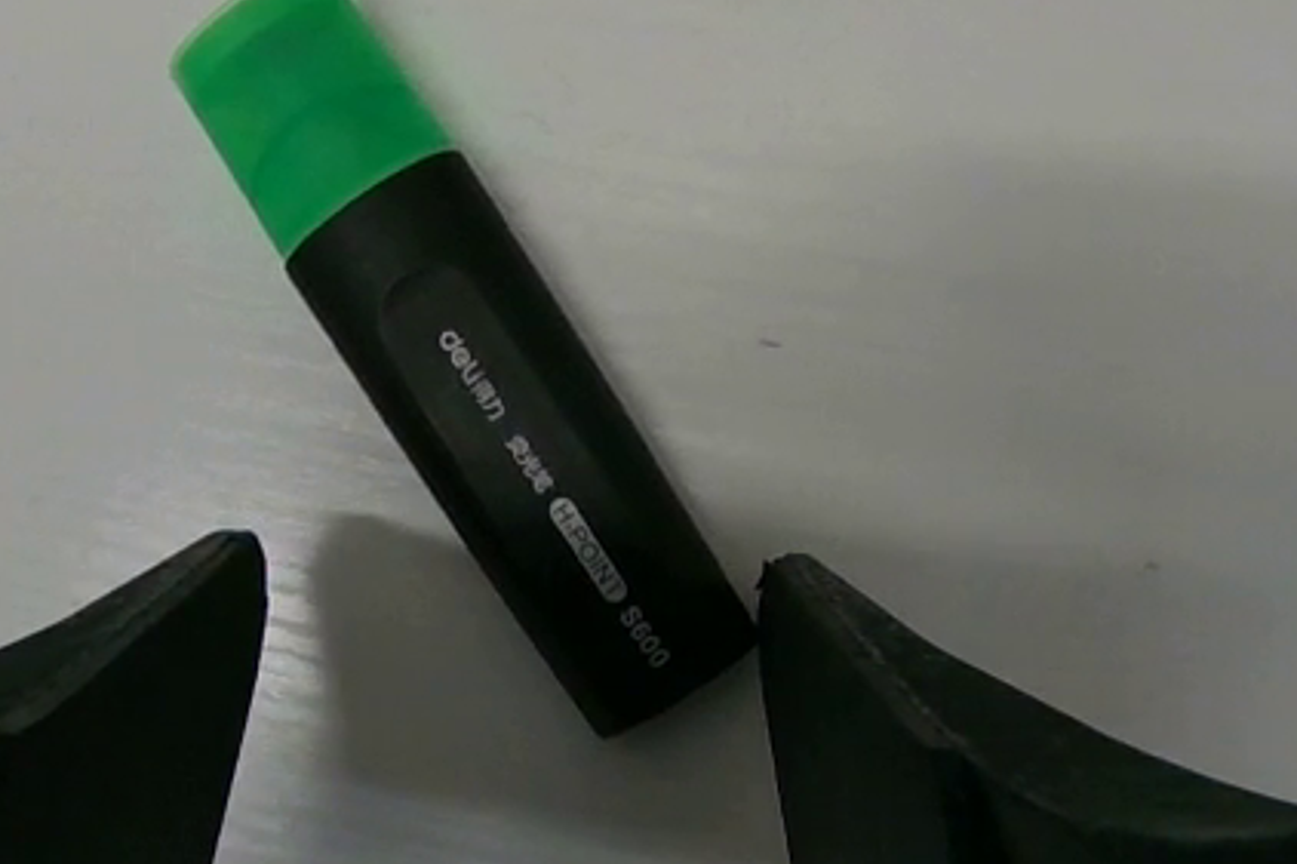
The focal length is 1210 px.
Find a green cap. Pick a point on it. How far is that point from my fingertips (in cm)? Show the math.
Where the fingertips would meet: pixel (503, 570), depth ~ 14.9 cm
Green cap: pixel (302, 103), depth ~ 15.3 cm
Ahead = object depth - fingertip depth = 15.3 - 14.9 = 0.4 cm
Right of the fingertips ~ -2.6 cm
Down from the fingertips ~ -5.9 cm
Straight-line distance = sqrt(ahead**2 + right**2 + down**2) = sqrt(0.4**2 + (-2.6)**2 + (-5.9)**2) = 6.5 cm
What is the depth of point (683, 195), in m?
0.161
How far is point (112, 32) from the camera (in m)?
0.178
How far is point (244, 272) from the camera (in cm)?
17.1
